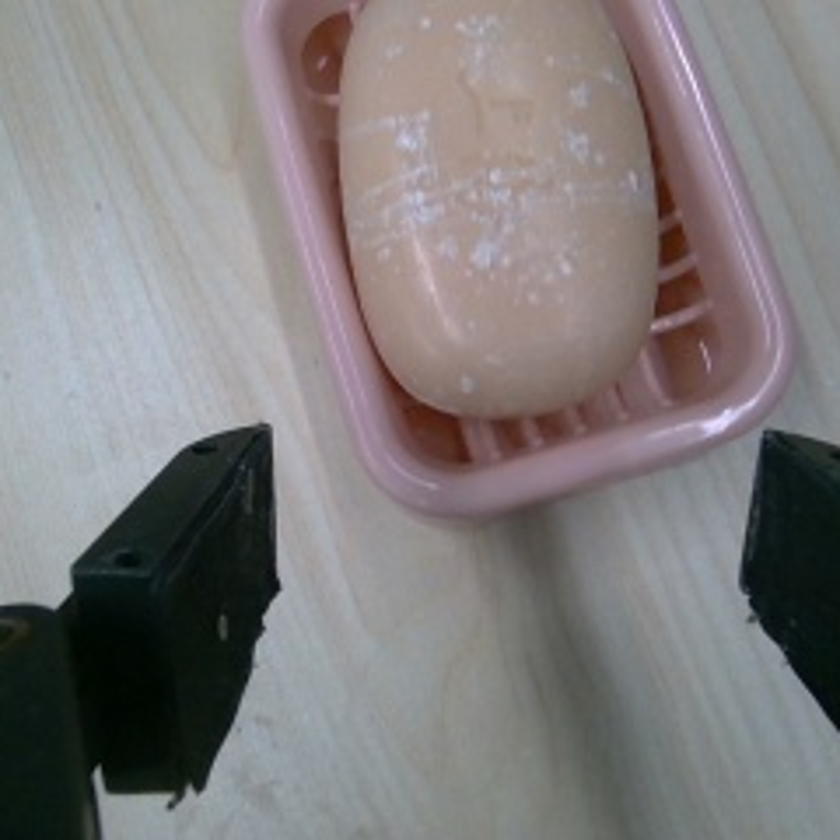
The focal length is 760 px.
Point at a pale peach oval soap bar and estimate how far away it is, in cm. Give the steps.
Pixel: (495, 173)
Endpoints: (344, 208), (652, 208)
Span in pixels = 652 − 344 = 308 px
Actual span ≈ 5.6 cm
Distance = focal length × actual span ÷ span in pixels = 760 × 5.6 ÷ 308 = 13.8 cm
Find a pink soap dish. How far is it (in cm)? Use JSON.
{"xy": [460, 467], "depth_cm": 14.1}
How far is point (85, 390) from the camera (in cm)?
17.8
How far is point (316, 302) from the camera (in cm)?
14.6
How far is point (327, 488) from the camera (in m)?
0.173
